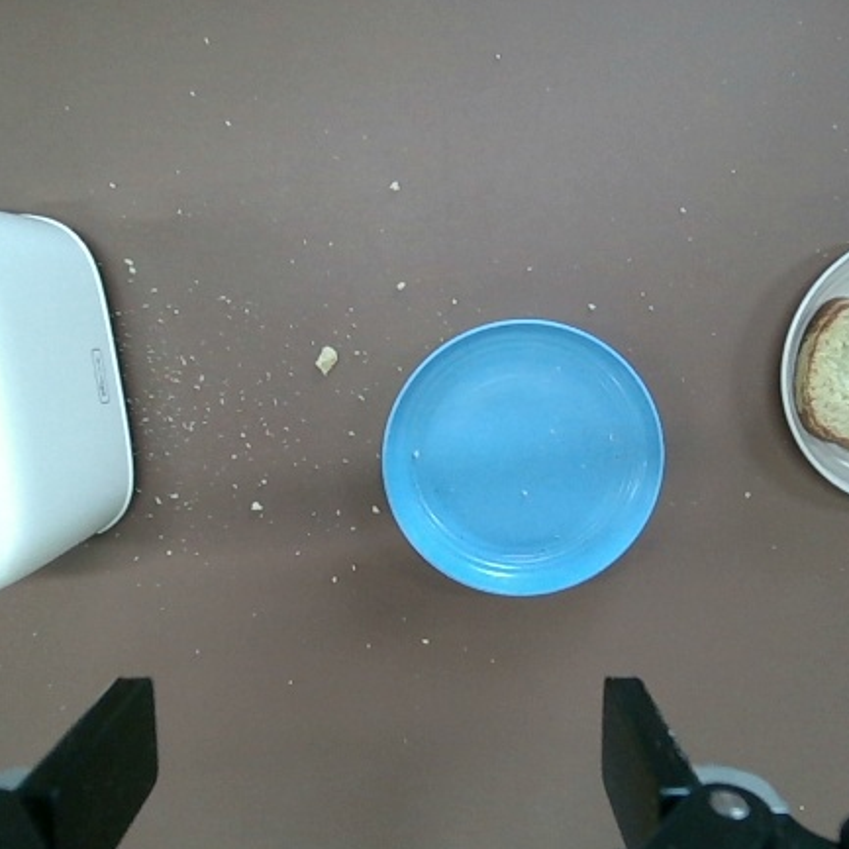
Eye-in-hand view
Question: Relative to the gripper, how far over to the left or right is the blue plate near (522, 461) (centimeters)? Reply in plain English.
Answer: Seen from the wrist camera, the blue plate near (522, 461) is offset from the fingertips by 7.6 centimeters to the right.

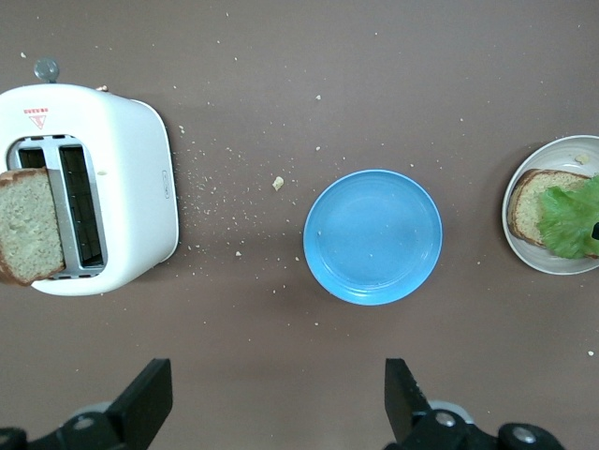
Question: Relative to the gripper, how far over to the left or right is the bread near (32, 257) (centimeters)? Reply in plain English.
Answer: Seen from the wrist camera, the bread near (32, 257) is offset from the fingertips by 25.0 centimeters to the left.

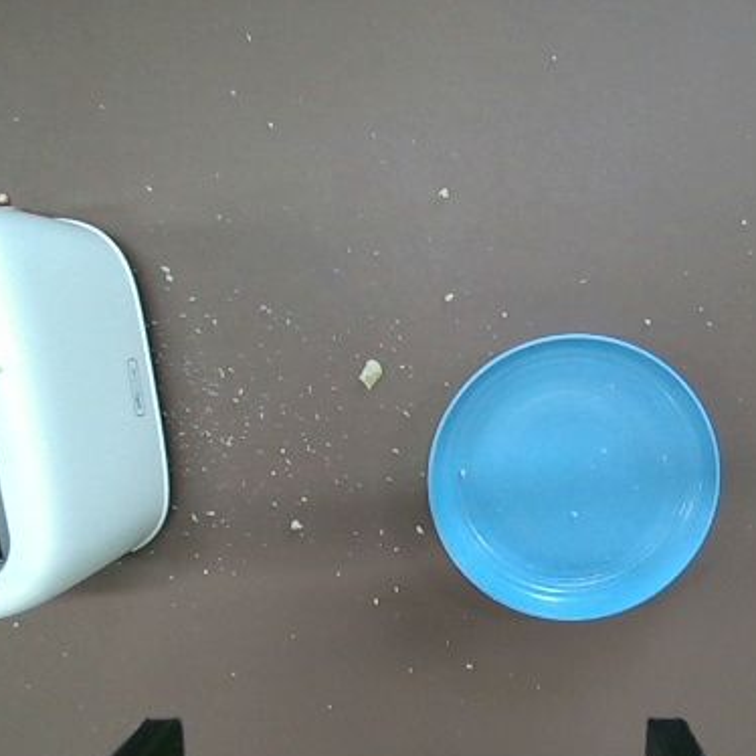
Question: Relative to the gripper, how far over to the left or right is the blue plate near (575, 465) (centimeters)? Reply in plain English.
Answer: Seen from the wrist camera, the blue plate near (575, 465) is offset from the fingertips by 8.4 centimeters to the right.

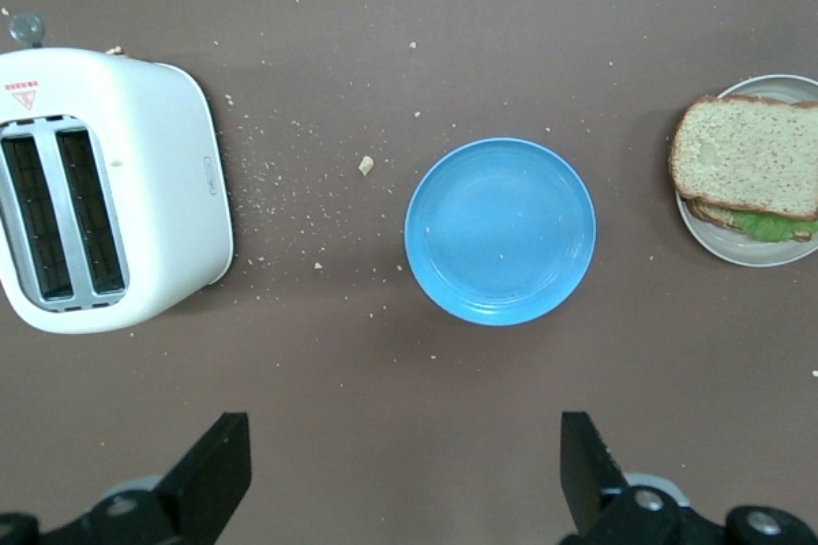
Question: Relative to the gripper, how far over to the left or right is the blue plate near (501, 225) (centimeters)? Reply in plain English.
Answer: Seen from the wrist camera, the blue plate near (501, 225) is offset from the fingertips by 7.3 centimeters to the right.

